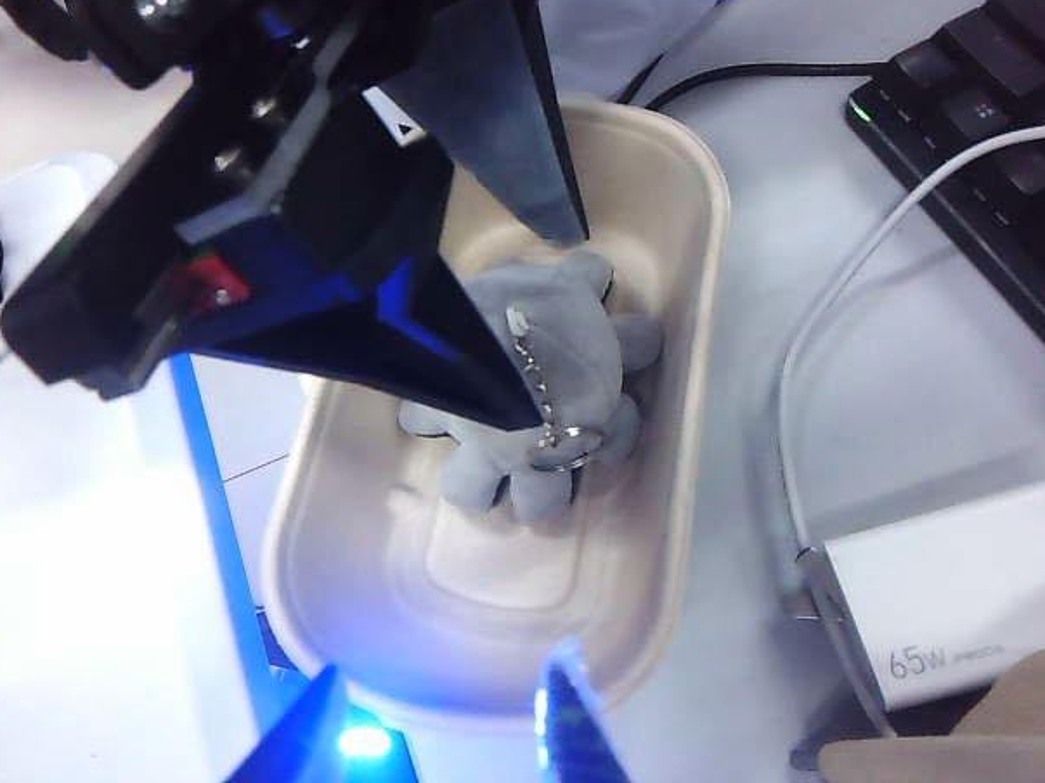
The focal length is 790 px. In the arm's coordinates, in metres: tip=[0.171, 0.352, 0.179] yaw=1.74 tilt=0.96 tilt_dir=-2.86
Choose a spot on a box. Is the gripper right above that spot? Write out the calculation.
Box: pixel (688, 470)
Spot straight below the gripper: (574, 691)
Gap right in the picture: about 0.035 m
Gap up in the picture: about 0.052 m
Picture right, in the arm's axes = (cos(yaw), sin(yaw)) = (cos(1.74), sin(1.74)) = (-0.168, 0.986)
Picture up, in the arm's axes = (-sin(yaw), cos(yaw)) = (-0.986, -0.168)
Move = gap right * picture right + gap up * picture up = 0.035 * (-0.168, 0.986) + 0.052 * (-0.986, -0.168) = (-0.057, 0.026) m
Goal = tip + move = (0.171, 0.352) + (-0.057, 0.026) = (0.114, 0.378) m
Distance to move = sqrt((-0.057)^2 + 0.026^2) = 0.063 m
Lined up (within 0.02 m)? 0.063 >= 0.02, so no
